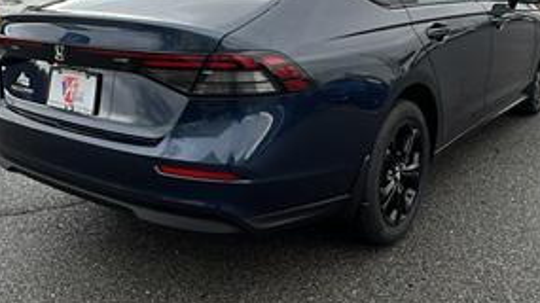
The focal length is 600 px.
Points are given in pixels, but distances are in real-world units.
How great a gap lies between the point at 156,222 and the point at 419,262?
1314 millimetres

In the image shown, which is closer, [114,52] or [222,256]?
[114,52]

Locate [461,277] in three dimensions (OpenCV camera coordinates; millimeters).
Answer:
(866, 567, 2802)

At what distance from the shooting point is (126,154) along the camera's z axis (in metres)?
2.33

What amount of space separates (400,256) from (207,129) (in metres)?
1.28

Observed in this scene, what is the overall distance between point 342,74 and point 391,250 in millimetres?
1010

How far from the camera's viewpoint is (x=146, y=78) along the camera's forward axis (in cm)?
230

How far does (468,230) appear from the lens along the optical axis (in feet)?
10.7

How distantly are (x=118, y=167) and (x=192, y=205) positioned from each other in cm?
34

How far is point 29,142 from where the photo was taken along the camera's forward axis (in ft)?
8.83

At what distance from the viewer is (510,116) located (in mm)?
5465

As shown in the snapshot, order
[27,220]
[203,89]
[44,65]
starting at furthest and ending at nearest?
[27,220]
[44,65]
[203,89]

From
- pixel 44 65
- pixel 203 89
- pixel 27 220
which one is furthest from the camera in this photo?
pixel 27 220

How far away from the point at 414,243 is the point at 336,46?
1179 mm

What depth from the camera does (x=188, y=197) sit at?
89.3 inches

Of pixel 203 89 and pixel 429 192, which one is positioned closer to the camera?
pixel 203 89

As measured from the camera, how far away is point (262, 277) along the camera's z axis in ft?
9.15

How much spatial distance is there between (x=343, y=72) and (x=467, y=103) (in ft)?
4.73

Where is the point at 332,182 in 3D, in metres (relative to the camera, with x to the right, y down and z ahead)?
(0.26, 0.13, 2.56)

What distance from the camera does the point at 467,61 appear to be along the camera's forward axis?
356 centimetres

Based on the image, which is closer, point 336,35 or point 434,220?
point 336,35

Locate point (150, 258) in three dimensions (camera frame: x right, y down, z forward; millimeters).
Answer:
(-575, 511, 2920)

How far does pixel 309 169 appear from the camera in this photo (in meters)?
2.43
